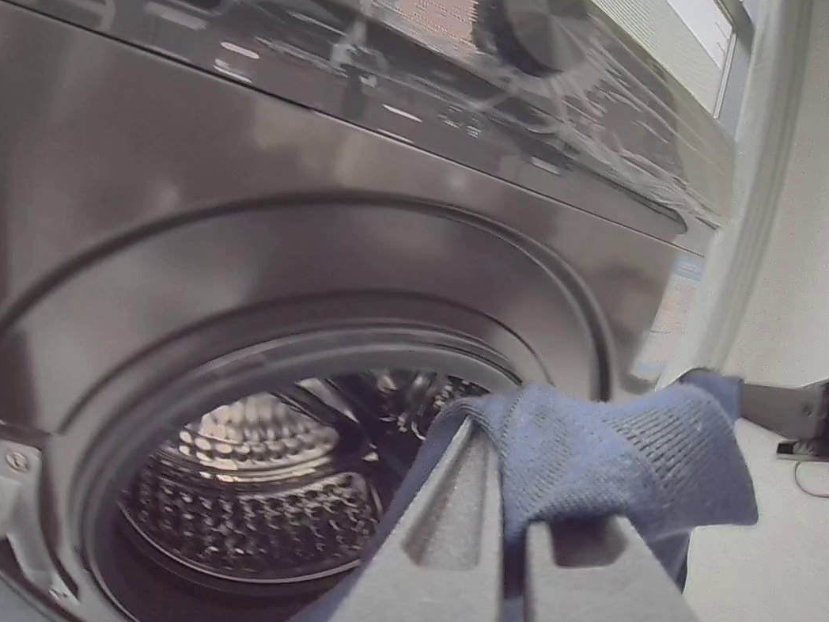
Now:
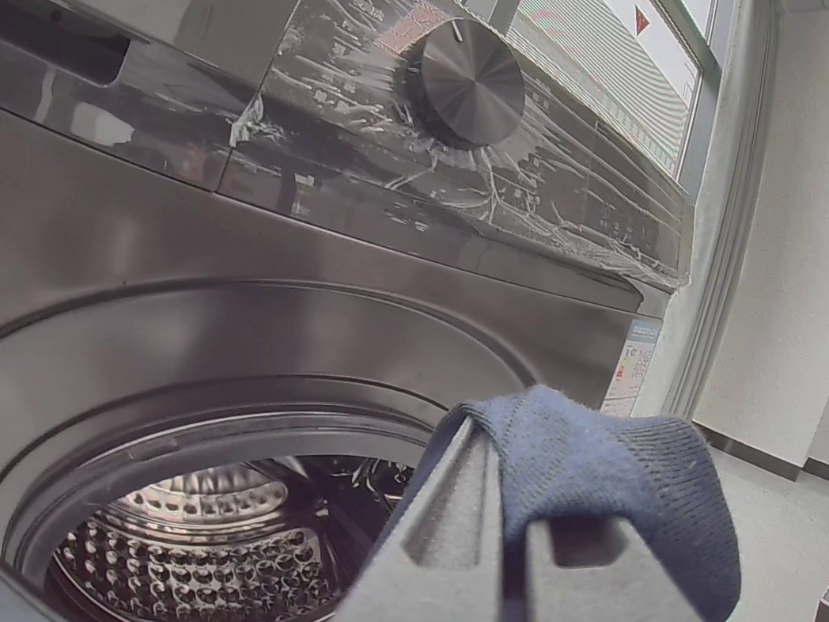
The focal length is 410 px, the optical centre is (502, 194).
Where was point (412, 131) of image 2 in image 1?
[494, 58]
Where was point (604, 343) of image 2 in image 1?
[654, 273]
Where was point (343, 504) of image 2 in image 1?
[391, 448]
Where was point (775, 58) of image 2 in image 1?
[809, 15]
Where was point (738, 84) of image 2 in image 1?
[772, 41]
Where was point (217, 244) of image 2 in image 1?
[318, 161]
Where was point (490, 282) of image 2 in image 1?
[558, 205]
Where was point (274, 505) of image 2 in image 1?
[324, 450]
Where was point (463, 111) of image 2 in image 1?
[540, 41]
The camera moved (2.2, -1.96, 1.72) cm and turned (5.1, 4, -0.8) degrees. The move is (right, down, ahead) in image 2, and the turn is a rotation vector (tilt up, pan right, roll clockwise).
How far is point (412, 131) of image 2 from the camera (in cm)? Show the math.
In image 1: (494, 58)
Lens distortion: small
With the camera's turn undone = (494, 58) rotated by (-5.1, -4, 0.8) degrees = (467, 97)
Parallax in x = 467 − 412 = 55 px
Pixels from centre = 467 − 502 = -35 px
Depth = (focal length × move right − pixels from centre × move ahead) / parallax = (410 × 2.2 − (-35) × 1.72) / 55 = (902 − (-60.2)) / 55 = 962.2 / 55 = 17.5 cm
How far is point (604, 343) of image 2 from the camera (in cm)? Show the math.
In image 1: (654, 273)
Lens distortion: small
With the camera's turn undone = (654, 273) rotated by (-5.1, -4, 0.8) degrees = (624, 311)
Parallax in y = 311 − 343 = -32 px
Pixels from centre = 311 − 194 = 117 px
Depth = (focal length × move down − pixels from centre × move ahead) / parallax = (410 × (-1.96) − 117 × 1.72) / (-32) = (-803.6 − 201.24) / (-32) = -1004.84 / (-32) = 31.4 cm
